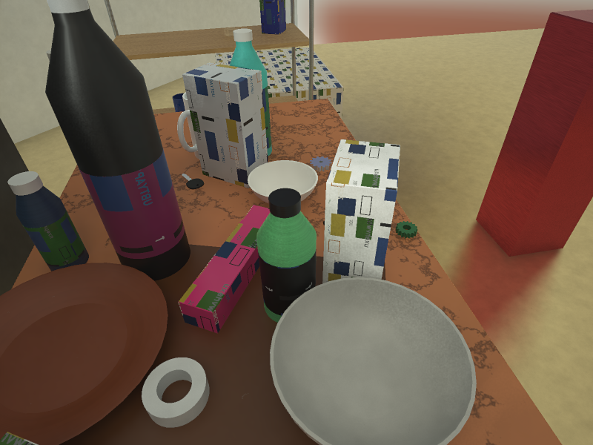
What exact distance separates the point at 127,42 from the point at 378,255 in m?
1.302

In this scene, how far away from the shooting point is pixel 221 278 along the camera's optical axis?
42.6 centimetres

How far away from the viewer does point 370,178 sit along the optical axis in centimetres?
34.6

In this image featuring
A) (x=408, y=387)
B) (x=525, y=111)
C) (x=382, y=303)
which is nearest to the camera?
(x=408, y=387)

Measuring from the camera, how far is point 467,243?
176.2 cm

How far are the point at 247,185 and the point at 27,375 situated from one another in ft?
1.254

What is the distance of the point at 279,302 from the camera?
39.8 cm

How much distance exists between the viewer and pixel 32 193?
0.424 metres

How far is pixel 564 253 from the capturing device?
1.700 m

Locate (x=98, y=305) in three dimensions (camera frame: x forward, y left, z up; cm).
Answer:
(44.1, 23.3, -9.7)

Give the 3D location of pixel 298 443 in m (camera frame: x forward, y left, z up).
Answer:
(0.325, -0.002, -0.191)

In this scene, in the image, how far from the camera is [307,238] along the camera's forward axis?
1.181 ft

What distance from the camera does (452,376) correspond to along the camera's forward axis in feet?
1.106

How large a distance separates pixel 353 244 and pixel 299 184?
10.47 inches

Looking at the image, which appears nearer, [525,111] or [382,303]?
[382,303]

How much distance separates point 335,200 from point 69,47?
26.5cm

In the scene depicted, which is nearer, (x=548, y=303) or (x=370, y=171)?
(x=370, y=171)

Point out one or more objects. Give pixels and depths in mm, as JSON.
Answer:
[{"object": "bowl", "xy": [282, 178], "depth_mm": 636}, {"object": "plate", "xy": [75, 348], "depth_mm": 397}, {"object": "box", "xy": [359, 209], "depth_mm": 352}]
